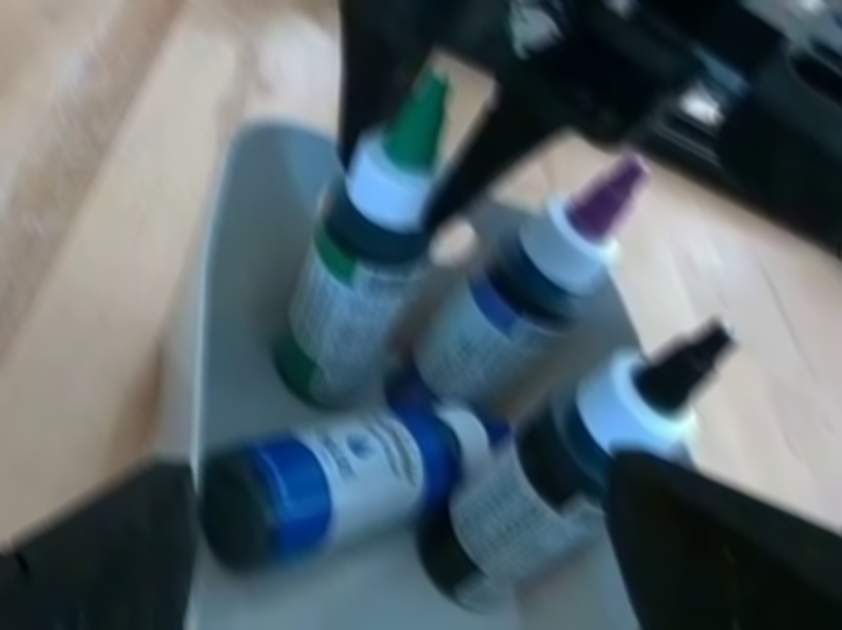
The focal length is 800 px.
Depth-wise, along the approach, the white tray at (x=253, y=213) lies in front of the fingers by 15.5 centimetres.
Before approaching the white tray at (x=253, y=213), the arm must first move 3.5 centimetres left and 0.4 centimetres up.
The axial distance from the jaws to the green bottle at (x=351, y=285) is 12.8 centimetres.
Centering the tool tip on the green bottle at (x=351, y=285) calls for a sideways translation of 0.4 centimetres left.
